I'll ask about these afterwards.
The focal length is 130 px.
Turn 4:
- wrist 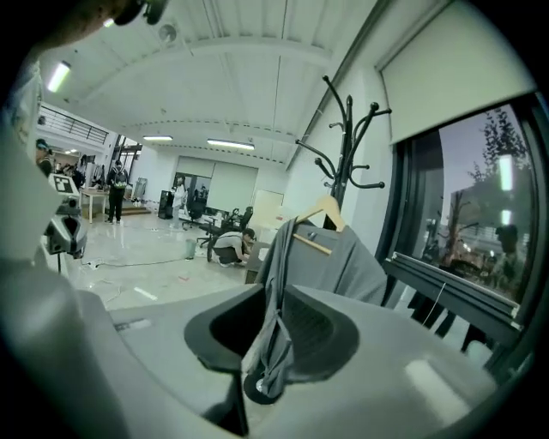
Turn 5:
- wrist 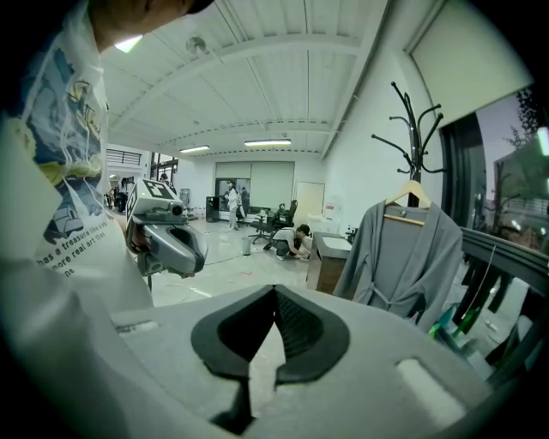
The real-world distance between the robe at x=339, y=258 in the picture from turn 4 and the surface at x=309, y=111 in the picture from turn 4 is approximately 222 centimetres.
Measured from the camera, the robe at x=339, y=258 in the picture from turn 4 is 29 centimetres away.
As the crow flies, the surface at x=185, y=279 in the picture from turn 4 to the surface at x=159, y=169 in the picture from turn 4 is 487 centimetres.
